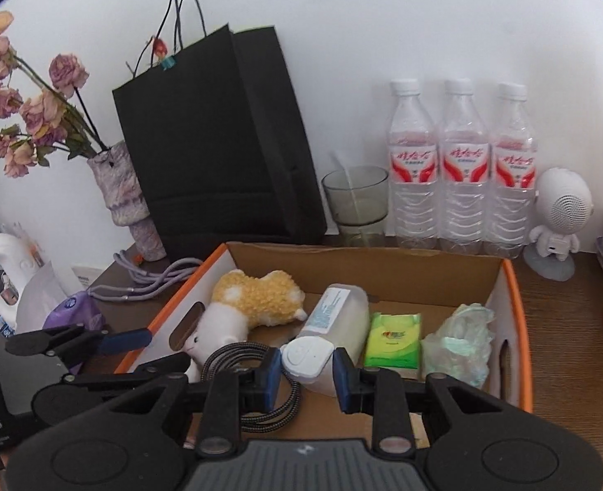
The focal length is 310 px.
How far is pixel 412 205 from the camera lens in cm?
36.0

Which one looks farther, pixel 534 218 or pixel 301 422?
pixel 534 218

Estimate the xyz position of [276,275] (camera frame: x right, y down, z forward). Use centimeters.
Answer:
(-2.7, 3.3, 33.1)

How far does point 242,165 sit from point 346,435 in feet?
0.986

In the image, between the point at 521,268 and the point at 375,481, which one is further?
the point at 521,268

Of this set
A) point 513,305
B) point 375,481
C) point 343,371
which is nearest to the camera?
point 375,481

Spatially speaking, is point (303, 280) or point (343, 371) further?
point (303, 280)

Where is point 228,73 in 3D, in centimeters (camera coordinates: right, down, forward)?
(-7.7, -18.5, 28.4)

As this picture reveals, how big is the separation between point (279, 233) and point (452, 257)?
206mm

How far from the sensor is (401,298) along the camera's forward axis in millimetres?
323

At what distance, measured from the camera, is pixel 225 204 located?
39.5 cm

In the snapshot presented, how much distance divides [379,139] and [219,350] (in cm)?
32.2

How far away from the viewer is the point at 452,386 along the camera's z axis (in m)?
0.075

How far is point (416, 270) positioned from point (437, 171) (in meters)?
0.127

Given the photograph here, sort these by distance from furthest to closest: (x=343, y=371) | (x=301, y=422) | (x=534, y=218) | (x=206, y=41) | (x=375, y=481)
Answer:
1. (x=534, y=218)
2. (x=206, y=41)
3. (x=301, y=422)
4. (x=343, y=371)
5. (x=375, y=481)

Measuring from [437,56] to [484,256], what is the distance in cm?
24.0

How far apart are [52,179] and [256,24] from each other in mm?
849

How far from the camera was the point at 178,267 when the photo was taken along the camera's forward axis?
481 millimetres

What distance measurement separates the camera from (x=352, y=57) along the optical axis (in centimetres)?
33.1

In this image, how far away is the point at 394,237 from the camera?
17.23 inches

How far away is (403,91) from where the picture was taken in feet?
0.993

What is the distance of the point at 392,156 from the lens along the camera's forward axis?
0.339 meters

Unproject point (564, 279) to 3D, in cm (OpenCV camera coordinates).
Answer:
(33.9, 3.1, 28.5)
